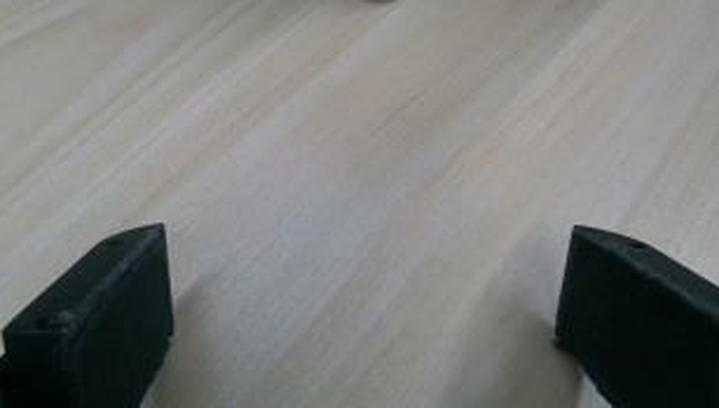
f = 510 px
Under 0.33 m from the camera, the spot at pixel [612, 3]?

Yes.

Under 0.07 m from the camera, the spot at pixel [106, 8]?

No.

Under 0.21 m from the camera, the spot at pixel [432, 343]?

Yes.

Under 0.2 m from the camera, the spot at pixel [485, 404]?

Yes.

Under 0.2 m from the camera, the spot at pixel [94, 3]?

Yes.

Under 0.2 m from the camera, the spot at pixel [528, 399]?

Yes.

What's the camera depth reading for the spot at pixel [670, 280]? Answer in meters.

About 0.070 m.

